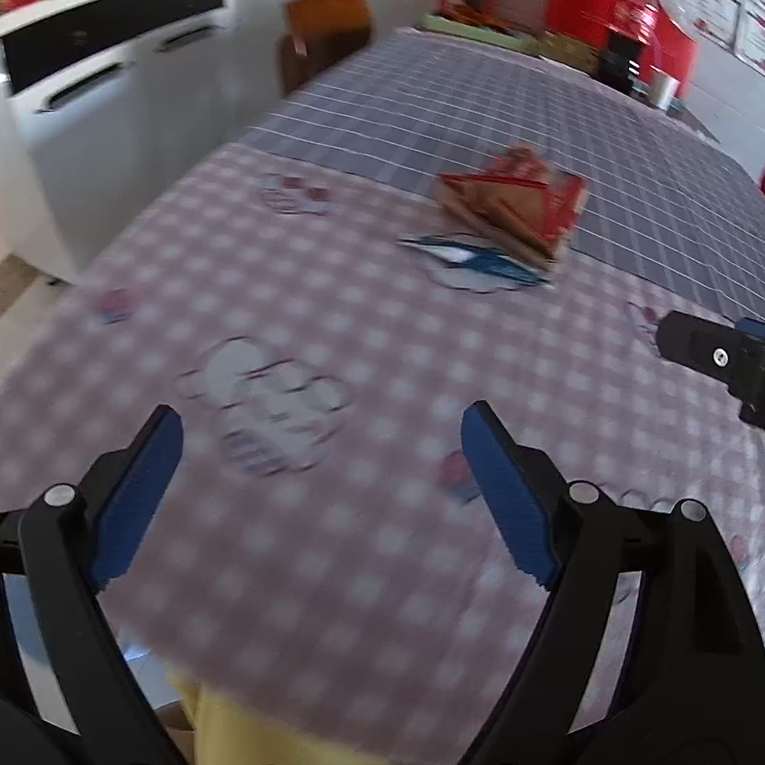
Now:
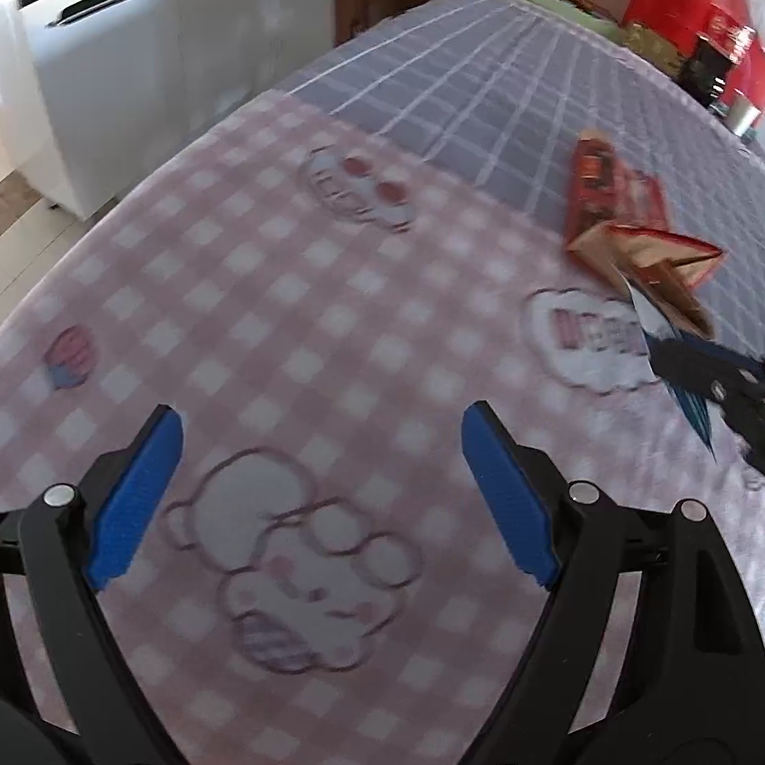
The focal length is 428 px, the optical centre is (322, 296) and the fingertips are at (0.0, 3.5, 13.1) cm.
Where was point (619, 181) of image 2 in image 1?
[532, 172]
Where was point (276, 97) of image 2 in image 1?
[234, 148]
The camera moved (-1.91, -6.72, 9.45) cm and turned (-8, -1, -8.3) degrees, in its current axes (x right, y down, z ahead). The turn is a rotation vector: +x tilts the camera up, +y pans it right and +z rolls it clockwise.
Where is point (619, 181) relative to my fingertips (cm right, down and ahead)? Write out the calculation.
In image 1: (532, 172)
Lens distortion: too large to triangulate
Depth by eye: about 23.4 cm
Right of the camera: about 20.5 cm
Down from the camera: about -7.9 cm
Offset = (right, down, depth) - fingertips = (20.5, -7.9, 23.4) - (0.0, 3.5, 13.1) = (20.5, -11.4, 10.3) cm
Would closing now pinch that exact spot? no
